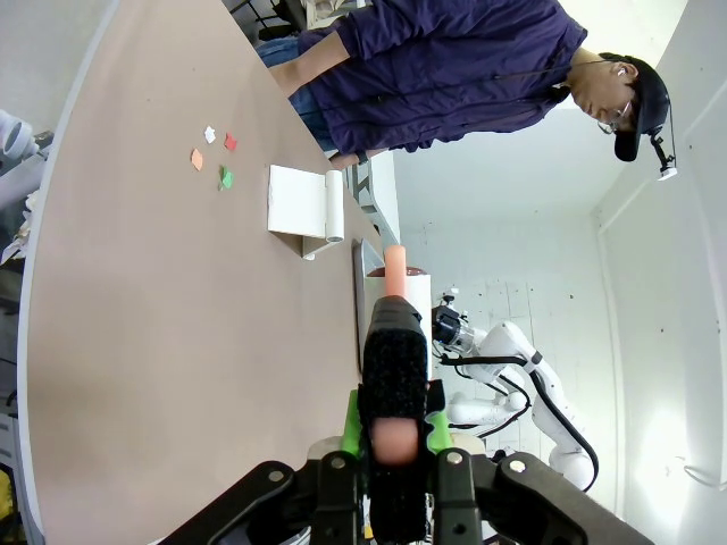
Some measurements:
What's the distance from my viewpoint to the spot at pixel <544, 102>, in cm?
85.7
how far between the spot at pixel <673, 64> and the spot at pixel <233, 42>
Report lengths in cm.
286.0
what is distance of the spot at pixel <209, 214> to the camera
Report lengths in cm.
41.3
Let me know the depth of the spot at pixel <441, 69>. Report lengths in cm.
79.4
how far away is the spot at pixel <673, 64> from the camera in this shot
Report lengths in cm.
189.4
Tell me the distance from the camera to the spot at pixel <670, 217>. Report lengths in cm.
236.7
